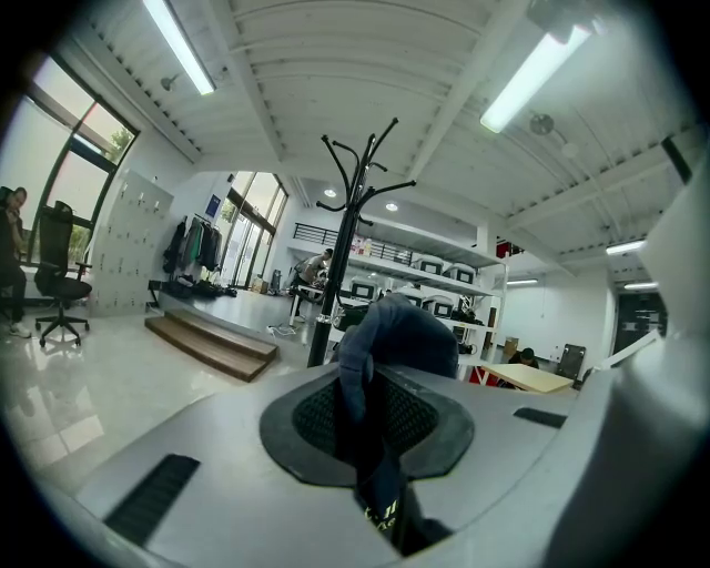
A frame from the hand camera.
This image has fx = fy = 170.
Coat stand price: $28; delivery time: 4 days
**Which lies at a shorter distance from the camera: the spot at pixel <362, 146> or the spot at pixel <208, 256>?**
Looks like the spot at pixel <362, 146>.

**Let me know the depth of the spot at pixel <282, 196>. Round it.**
5.5 meters or so.

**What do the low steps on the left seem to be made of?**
Wood, or something wood-like

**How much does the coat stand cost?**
$28

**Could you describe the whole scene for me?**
This is a fisheye view of a white room with a beamed ceiling, long bright lights and a shiny floor. In the foreground, a dark blue item rests on a pale surface, with a black coat stand behind it. Further back are shelves of containers, hanging clothes, lockers, large windows and a few people.

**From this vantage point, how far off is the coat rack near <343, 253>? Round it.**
It's roughly 0.5 meters from the lens.

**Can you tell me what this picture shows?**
It's a wide-angle view of a bright indoor workspace with a dark item in the foreground, a black coat stand, shelves and a few people in the background.

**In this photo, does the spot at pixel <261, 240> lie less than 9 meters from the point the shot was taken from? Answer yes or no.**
Yes

